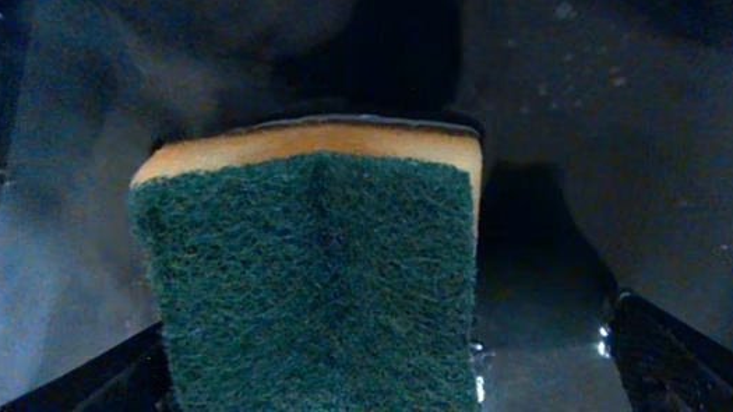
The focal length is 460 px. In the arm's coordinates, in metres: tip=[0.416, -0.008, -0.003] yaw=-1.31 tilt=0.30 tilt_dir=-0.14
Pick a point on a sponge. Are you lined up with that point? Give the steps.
Sponge: at (309, 274)
Going straight down, the gripper lands at: (420, 327)
Error right in the picture ~ -0.020 m
Error up in the picture ~ 0.019 m
Picture right, in the arm's axes = (cos(yaw), sin(yaw)) = (cos(-1.31), sin(-1.31)) = (0.258, -0.966)
Picture up, in the arm's axes = (-sin(yaw), cos(yaw)) = (0.966, 0.258)
Move = error right * picture right + error up * picture up = -0.020 * (0.258, -0.966) + 0.019 * (0.966, 0.258) = (0.013, 0.024) m
Goal = tip + move = (0.416, -0.008) + (0.013, 0.024) = (0.429, 0.016) m
Distance to move = sqrt(0.013**2 + 0.024**2) = 0.027 m
Lined up (within 0.02 m)? 0.027 >= 0.02, so no
